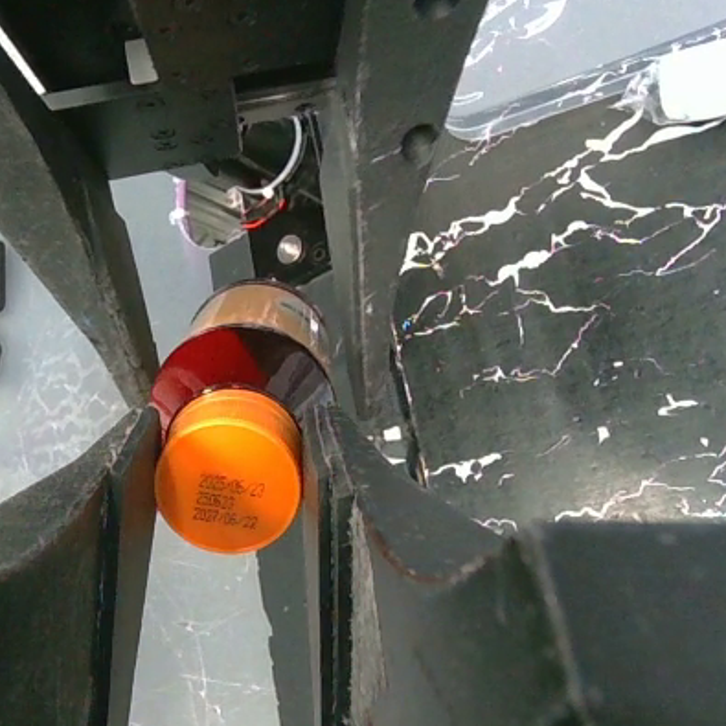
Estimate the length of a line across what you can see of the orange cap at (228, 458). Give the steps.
Real size ≈ 3.1 cm
Endpoints: (228, 390), (228, 552)
Apparent size = 552 − 390 = 162 px
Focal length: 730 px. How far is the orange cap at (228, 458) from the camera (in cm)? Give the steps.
Depth = focal length × real size / apparent size = 730 × 3.1 / 162 = 14.0 cm
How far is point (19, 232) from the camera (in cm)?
14.7
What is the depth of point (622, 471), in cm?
33.6
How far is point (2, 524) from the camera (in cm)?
8.1
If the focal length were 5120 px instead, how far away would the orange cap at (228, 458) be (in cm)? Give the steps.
Depth = focal length × real size / apparent size = 5120 × 3.1 / 162 = 98.0 cm
